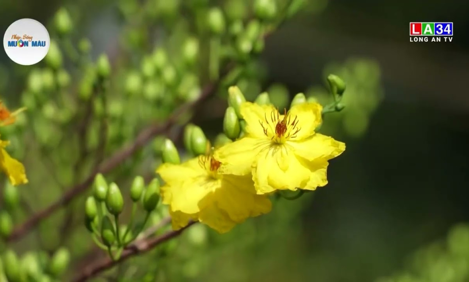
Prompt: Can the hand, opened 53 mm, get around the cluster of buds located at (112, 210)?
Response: Yes

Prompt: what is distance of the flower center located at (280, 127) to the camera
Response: Approx. 301 mm

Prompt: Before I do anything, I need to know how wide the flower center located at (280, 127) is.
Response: Approx. 14 mm

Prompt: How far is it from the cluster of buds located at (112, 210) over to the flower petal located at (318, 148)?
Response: Approx. 75 mm

